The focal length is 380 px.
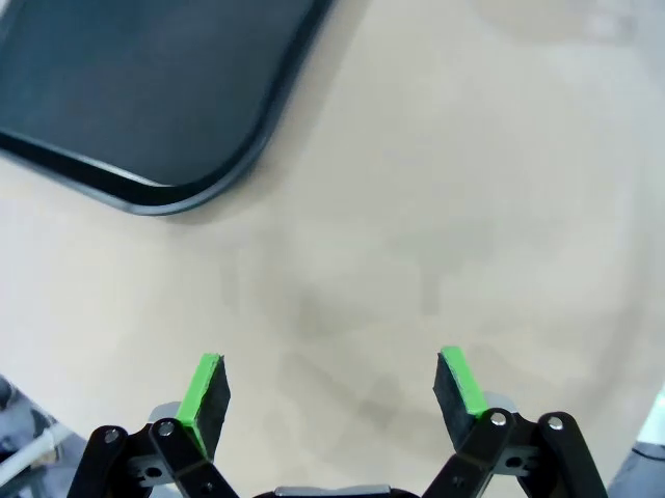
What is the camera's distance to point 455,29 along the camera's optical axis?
0.158 metres

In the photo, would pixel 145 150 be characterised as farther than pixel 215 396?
Yes

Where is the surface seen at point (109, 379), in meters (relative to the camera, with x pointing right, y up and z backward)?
(-0.126, -0.070, -0.179)

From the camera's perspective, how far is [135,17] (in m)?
0.163

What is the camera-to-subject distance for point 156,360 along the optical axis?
176 mm

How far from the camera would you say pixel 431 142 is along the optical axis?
0.163 m

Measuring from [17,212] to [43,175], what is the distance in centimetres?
3.3

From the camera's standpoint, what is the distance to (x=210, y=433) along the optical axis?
0.104 meters

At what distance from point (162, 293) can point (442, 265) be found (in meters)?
0.135

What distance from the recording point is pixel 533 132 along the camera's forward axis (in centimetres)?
15.9

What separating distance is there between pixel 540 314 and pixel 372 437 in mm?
104

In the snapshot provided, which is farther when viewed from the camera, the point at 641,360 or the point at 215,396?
the point at 641,360

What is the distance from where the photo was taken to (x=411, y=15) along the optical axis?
0.159 m

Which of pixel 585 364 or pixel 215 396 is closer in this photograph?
pixel 215 396

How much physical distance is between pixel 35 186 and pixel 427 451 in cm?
27.2

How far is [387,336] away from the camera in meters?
0.169

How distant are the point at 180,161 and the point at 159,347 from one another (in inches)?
3.70

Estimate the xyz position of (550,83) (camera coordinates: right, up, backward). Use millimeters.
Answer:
(112, 88, -156)

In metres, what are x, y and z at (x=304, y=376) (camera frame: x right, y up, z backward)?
(-0.013, -0.058, -0.172)

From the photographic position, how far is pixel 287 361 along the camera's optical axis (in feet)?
0.565

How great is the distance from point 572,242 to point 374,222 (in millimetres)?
101
